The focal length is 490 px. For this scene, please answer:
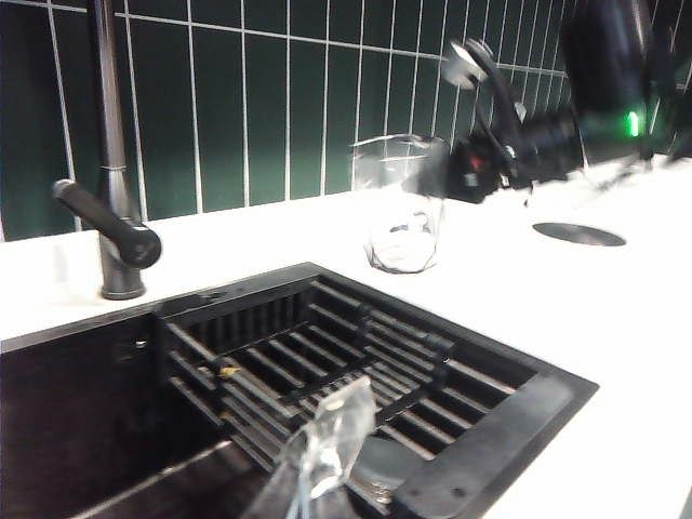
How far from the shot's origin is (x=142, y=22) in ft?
1.850

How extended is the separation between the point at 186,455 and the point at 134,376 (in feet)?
0.447

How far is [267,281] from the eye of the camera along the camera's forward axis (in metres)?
0.601

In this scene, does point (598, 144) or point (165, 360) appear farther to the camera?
point (165, 360)

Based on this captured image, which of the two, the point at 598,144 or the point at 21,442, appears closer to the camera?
the point at 598,144

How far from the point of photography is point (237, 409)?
0.428 meters

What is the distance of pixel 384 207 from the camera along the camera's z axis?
1.262 feet

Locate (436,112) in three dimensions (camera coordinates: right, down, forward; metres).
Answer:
(0.166, -0.303, 1.008)

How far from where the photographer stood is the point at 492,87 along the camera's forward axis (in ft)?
1.335

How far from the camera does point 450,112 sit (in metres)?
1.046

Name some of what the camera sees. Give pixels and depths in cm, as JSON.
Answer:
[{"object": "white speckled counter", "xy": [606, 315], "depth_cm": 59.1}, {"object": "mug", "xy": [403, 203], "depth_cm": 38.2}]

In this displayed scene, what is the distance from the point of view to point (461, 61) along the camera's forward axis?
0.406m

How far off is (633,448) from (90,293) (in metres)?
0.542

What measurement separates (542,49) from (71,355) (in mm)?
1255

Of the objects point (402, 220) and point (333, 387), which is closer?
point (402, 220)

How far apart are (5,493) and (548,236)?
0.855 m

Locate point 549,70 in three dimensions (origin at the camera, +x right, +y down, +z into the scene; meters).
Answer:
(0.518, -0.506, 1.315)

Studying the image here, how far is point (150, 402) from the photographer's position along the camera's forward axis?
0.530 metres
